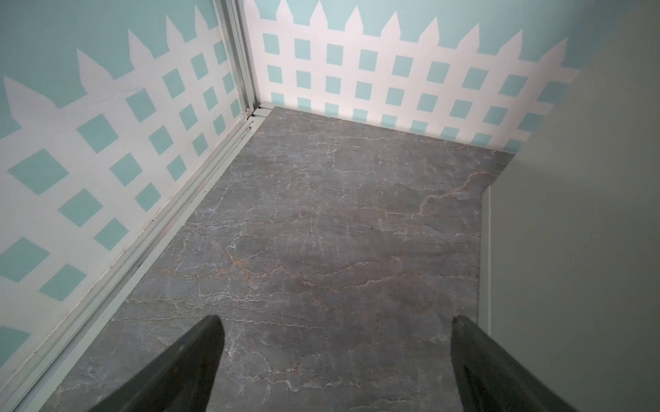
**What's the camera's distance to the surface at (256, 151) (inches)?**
14.8 in

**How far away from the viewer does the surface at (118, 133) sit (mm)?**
274 mm

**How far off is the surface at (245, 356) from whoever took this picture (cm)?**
20.5 cm

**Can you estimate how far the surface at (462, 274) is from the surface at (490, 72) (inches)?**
12.3 in

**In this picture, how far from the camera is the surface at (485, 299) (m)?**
0.238 m

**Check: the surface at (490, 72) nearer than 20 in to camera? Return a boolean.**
True

